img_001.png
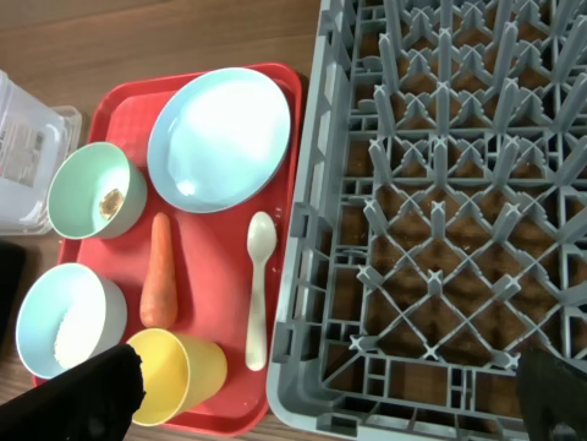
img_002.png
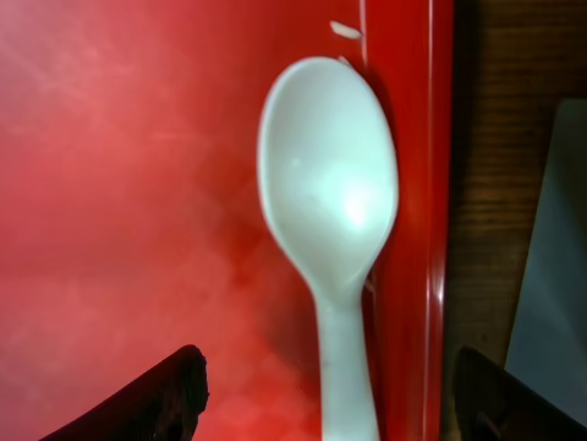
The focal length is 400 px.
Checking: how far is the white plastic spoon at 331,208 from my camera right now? 9.5 centimeters.
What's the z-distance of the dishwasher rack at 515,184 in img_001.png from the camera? 34.9 centimeters.
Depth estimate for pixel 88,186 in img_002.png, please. 10.6 centimeters.
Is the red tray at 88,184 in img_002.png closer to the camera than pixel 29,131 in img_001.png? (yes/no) Yes.
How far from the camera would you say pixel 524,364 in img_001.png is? 8.7 centimeters.
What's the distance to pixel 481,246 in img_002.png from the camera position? 11.0 centimeters.
